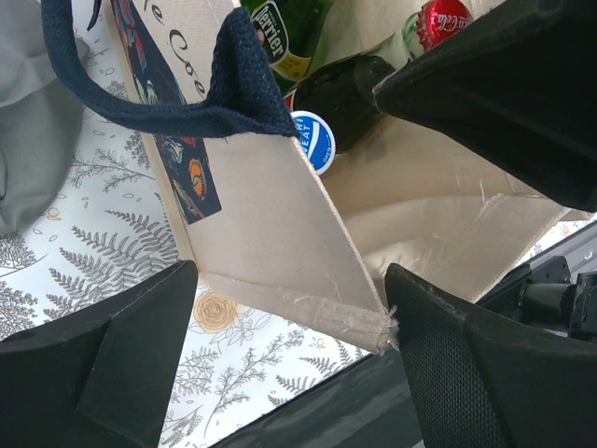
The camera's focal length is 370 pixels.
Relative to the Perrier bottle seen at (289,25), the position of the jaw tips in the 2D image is lower.
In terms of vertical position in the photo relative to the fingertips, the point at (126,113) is further up.
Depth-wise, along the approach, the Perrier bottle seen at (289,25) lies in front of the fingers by 16.9 cm.
